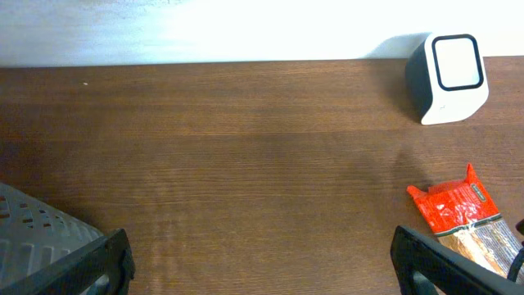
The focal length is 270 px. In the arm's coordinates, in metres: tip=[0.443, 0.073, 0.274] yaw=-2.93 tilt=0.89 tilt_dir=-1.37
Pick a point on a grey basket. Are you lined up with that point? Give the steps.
Grey basket: at (42, 233)
Going straight down, the gripper lands at: (259, 263)
Error right in the image ~ -0.179 m
Error up in the image ~ 0.017 m
Image right, in the arm's axes = (cos(yaw), sin(yaw)) = (cos(-2.93), sin(-2.93)) = (-0.978, -0.210)
Image up, in the arm's axes = (-sin(yaw), cos(yaw)) = (0.210, -0.978)
Move = error right * image right + error up * image up = -0.179 * (-0.978, -0.210) + 0.017 * (0.210, -0.978) = (0.179, 0.021) m
Target = tip + move = (0.443, 0.073) + (0.179, 0.021) = (0.622, 0.094) m
Length of the move = sqrt(0.179**2 + 0.021**2) = 0.180 m
Lined up (within 0.02 m)? 0.180 >= 0.02, so no
